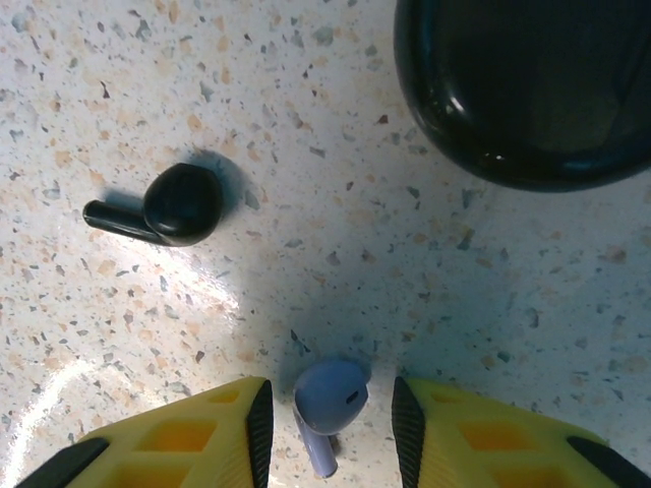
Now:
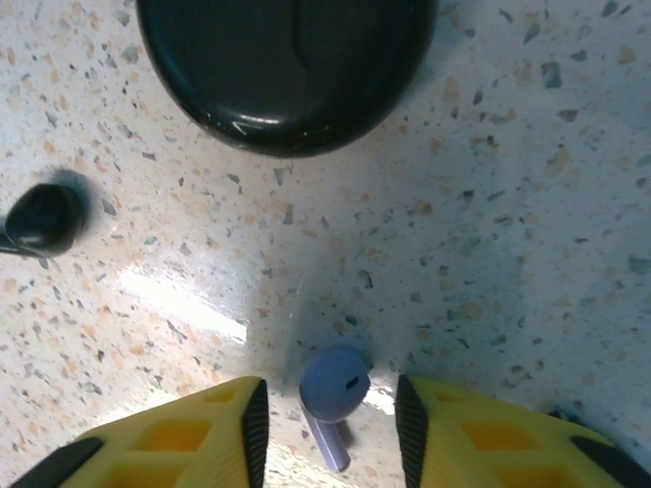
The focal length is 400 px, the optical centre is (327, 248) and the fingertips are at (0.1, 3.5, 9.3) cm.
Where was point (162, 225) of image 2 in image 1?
[313, 228]
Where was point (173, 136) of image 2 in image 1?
[352, 135]
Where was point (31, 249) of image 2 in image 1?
[164, 237]
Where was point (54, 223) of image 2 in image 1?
[195, 211]
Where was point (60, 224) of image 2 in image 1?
[203, 214]
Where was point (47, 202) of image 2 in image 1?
[194, 187]
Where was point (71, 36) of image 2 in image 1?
[255, 2]
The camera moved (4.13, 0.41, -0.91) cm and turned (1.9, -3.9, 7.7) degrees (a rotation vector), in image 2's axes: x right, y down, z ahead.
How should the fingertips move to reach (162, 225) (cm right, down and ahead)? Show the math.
Match in image 1: (313, 228)
Lens distortion: small
With the camera's turn undone = (313, 228) rotated by (-1.9, 3.9, -7.7) degrees = (338, 241)
Parallax in x = 338 - 162 = 176 px
Pixels from centre = 338 - 327 = 11 px
Depth = (focal length · move right - pixels from centre · move ahead) / parallax = (400 · 4.13 - 11 · (-0.91)) / 176 = (1652 - (-10.01)) / 176 = 1662.01 / 176 = 9.4 cm
Right of the camera = (x - centre x) · depth / focal length = (162 - 327) · 9.4 / 400 = -3.9 cm
Down from the camera = (y - centre y) · depth / focal length = (225 - 248) · 9.4 / 400 = -0.5 cm
From the fingertips = (right, down, depth) - fingertips = (-3.9, -0.5, 9.4) - (0.1, 3.5, 9.3) = (-4.0, -4.0, 0.1) cm
Would closing now pinch that exact spot? no
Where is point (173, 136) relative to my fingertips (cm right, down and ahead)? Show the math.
Match in image 1: (352, 135)
Lens distortion: small
With the camera's turn undone = (352, 135) rotated by (-1.9, 3.9, -7.7) degrees = (365, 144)
Parallax in x = 365 - 173 = 192 px
Pixels from centre = 365 - 327 = 38 px
Depth = (focal length · move right - pixels from centre · move ahead) / parallax = (400 · 4.13 - 38 · (-0.91)) / 192 = (1652 - (-34.58)) / 192 = 1686.58 / 192 = 8.8 cm
Right of the camera = (x - centre x) · depth / focal length = (173 - 327) · 8.8 / 400 = -3.4 cm
Down from the camera = (y - centre y) · depth / focal length = (136 - 248) · 8.8 / 400 = -2.5 cm
From the fingertips = (right, down, depth) - fingertips = (-3.4, -2.5, 8.8) - (0.1, 3.5, 9.3) = (-3.5, -6.0, -0.5) cm
Would closing now pinch that exact spot? no
